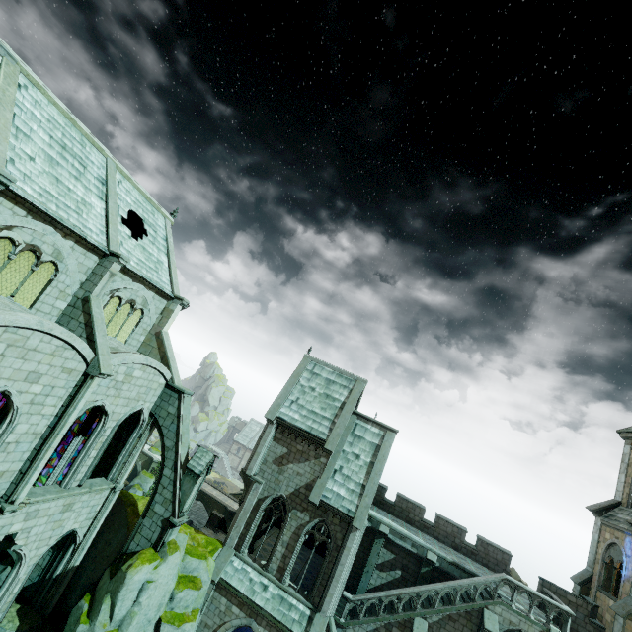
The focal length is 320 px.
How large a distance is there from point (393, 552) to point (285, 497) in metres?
8.44

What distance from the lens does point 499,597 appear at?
1808 cm

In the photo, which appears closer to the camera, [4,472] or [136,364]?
[4,472]

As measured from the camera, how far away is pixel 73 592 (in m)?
17.3

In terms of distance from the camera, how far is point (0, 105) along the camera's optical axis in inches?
516

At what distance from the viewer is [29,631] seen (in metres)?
15.9

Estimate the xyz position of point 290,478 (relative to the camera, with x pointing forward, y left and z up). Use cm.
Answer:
(2169, 173, -1115)

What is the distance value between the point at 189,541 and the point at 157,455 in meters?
37.4

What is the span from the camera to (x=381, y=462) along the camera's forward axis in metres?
22.0

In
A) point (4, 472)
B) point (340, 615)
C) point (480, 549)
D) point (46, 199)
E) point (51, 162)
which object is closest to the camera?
point (4, 472)

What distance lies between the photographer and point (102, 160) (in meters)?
19.2

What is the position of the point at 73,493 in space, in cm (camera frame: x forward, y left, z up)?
(1584, 1215, -888)

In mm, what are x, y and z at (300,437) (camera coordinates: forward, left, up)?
(22500, 1090, -8684)

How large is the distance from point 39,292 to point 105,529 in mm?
14248

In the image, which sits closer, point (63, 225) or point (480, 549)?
point (63, 225)

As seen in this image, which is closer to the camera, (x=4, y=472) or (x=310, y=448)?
(x=4, y=472)

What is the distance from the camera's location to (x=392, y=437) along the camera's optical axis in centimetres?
2312

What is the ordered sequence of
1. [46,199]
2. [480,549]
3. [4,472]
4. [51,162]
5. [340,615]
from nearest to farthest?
[4,472] → [46,199] → [51,162] → [340,615] → [480,549]

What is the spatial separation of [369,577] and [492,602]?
289 inches

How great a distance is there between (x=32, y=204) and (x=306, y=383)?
18902 mm

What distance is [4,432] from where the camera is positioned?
40.3ft

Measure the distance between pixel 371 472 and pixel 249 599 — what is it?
1036cm

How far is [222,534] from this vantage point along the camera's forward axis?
79.2 feet
